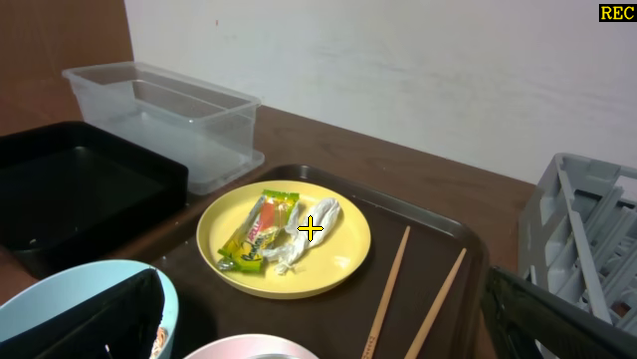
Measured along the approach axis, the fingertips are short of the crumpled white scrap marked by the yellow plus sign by 22.8 centimeters.
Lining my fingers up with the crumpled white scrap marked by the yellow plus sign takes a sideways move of 0.8 centimeters to the left.
